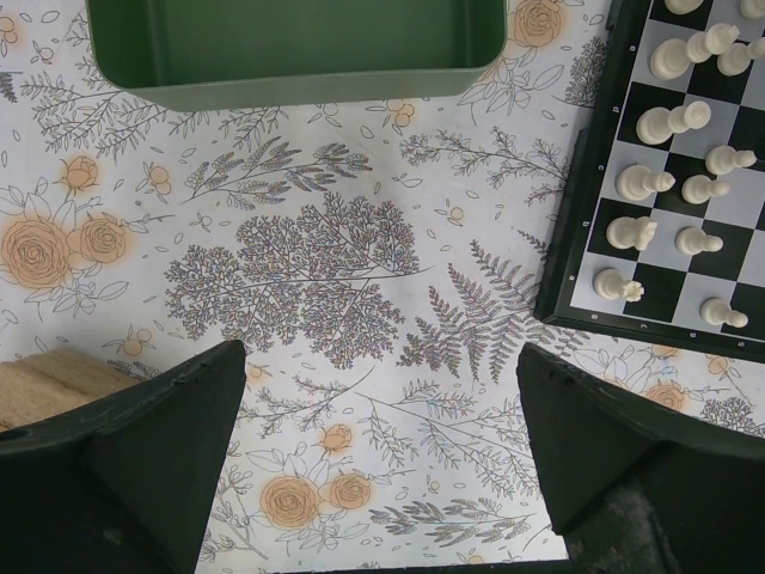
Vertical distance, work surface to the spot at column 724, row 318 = 2.3 cm
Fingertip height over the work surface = 13.7 cm
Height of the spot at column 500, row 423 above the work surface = 0.0 cm
